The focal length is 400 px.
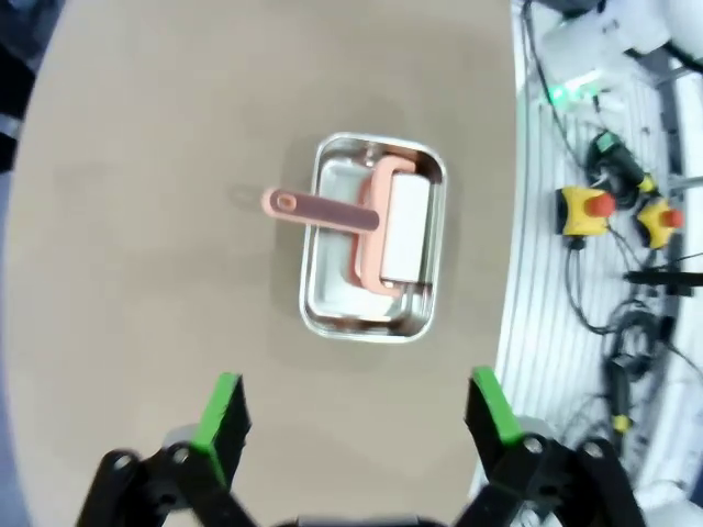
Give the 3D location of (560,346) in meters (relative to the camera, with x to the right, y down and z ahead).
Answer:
(0.374, 0.137, 0.636)

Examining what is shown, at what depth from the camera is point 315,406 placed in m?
0.407

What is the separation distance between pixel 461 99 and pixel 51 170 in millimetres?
477

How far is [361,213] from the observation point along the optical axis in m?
0.352

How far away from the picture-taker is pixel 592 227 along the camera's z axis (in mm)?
577

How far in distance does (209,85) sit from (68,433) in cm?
42.3

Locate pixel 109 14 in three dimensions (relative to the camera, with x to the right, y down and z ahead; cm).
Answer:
(-28.9, -30.5, 34.3)

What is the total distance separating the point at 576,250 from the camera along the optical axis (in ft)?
2.064

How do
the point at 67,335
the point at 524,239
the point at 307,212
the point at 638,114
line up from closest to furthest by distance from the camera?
the point at 307,212 < the point at 67,335 < the point at 524,239 < the point at 638,114

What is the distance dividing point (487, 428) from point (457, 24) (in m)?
0.485

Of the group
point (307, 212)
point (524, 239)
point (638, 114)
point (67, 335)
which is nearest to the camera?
point (307, 212)

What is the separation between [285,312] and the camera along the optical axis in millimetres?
397

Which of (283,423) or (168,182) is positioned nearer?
(168,182)

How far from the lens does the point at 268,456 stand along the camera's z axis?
0.398 m

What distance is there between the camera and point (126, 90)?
1.165ft

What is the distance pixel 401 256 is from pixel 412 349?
11.5 centimetres

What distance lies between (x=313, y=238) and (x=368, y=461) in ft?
0.858

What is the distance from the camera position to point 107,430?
0.361m

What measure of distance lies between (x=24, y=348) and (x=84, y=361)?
8.5cm

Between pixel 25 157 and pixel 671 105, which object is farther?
pixel 671 105

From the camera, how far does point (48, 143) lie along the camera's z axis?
33.8 centimetres

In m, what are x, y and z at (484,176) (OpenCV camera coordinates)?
(0.155, -0.108, 0.436)

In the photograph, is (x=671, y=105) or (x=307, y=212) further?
(x=671, y=105)
